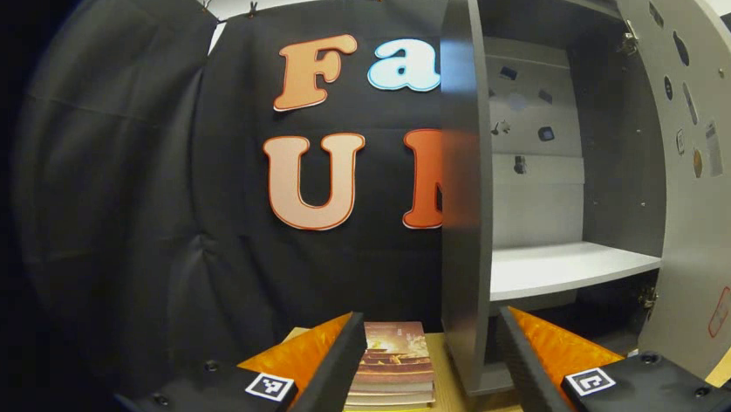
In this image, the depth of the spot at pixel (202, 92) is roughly 788 mm.
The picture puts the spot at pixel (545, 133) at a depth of 554 mm.
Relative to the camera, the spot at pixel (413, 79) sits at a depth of 773 mm.
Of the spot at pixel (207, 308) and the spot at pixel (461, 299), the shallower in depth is the spot at pixel (461, 299).
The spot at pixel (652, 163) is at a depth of 291 mm.
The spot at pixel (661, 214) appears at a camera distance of 273 mm.
